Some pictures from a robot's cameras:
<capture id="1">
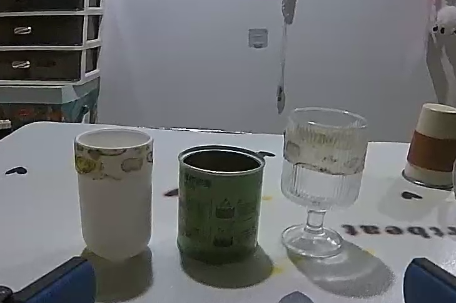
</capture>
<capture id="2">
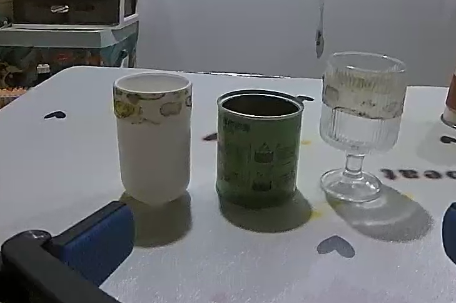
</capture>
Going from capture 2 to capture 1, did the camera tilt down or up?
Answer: up
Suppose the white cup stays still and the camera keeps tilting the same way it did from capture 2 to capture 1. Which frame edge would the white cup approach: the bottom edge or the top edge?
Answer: the bottom edge
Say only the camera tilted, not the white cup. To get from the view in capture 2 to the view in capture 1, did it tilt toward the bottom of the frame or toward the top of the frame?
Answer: toward the top of the frame
